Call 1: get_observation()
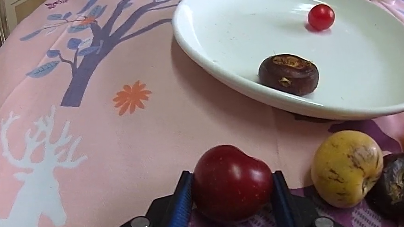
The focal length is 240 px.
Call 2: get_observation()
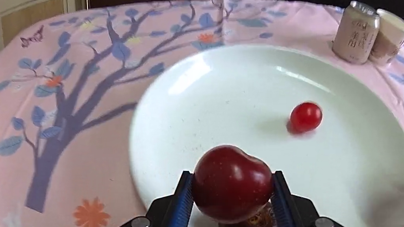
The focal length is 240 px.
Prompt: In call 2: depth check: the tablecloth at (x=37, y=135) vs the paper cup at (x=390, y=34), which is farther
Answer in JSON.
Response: {"value": "paper cup"}

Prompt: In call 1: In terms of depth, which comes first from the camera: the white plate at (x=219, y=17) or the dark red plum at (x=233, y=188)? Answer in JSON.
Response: {"value": "dark red plum"}

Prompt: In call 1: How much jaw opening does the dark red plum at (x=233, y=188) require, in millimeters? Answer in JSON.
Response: {"value_mm": 37}

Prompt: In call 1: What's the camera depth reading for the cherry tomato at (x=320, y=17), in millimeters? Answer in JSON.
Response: {"value_mm": 226}

